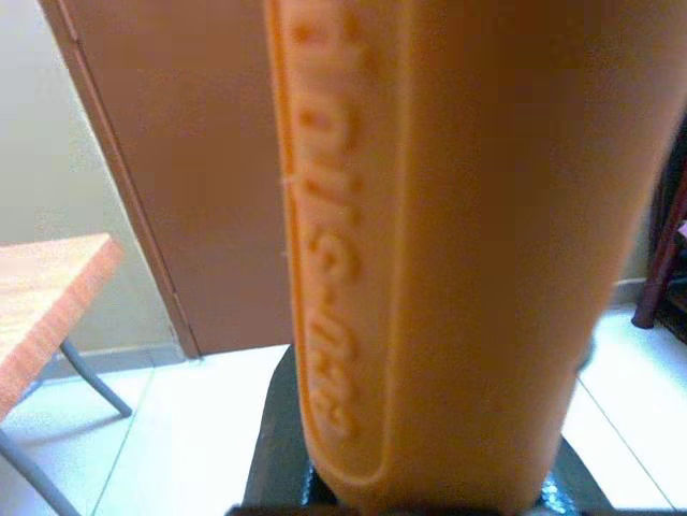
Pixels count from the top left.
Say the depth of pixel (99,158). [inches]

~37.3 inches.

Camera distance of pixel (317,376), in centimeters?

~6.6 centimeters.

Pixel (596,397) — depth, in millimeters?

~994 millimeters.

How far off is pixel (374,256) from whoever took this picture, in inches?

~2.1 inches.

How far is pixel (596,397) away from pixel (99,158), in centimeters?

~123.5 centimeters.

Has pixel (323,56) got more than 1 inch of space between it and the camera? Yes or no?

Yes.

